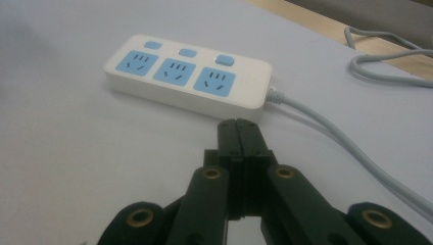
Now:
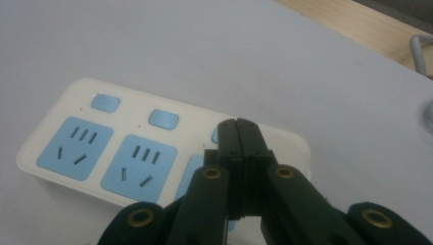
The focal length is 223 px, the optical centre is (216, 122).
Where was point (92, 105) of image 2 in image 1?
[144, 46]
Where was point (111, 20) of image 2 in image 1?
[147, 14]
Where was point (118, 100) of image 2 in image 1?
[160, 44]
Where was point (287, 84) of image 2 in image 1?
[263, 49]
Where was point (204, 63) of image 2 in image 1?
[210, 38]
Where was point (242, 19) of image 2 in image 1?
[235, 16]
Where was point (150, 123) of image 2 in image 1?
[180, 54]
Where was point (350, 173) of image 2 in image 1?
[301, 93]
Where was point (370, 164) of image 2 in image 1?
[313, 89]
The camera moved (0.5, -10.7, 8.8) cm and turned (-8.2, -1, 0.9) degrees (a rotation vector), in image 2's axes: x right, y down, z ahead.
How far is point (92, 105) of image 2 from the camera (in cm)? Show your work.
Same point in image 1: (144, 46)
Lens distortion: small
Without the rotation = (144, 46) rotated by (8.2, 1, -0.9) degrees = (142, 10)
Parallax in y = 10 − 105 = -95 px
Pixels from centre = 10 − 122 = -112 px
Depth = (focal length × move down − pixels from centre × move ahead) ÷ parallax = (223 × (-10.7) − (-112) × 8.8) ÷ (-95) = (-2386.1 − (-985.6)) ÷ (-95) = -1400.5 ÷ (-95) = 14.7 cm
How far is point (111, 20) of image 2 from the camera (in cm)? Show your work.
Same point in image 1: (147, 14)
Lens distortion: small
Without the rotation = (147, 14) rotated by (8.2, 1, -0.9) degrees = (143, -27)
Parallax in y = -27 − 20 = -47 px
Pixels from centre = -27 − 122 = -149 px
Depth = (focal length × move down − pixels from centre × move ahead) ÷ parallax = (223 × (-10.7) − (-149) × 8.8) ÷ (-47) = (-2386.1 − (-1311.2)) ÷ (-47) = -1074.9 ÷ (-47) = 22.9 cm
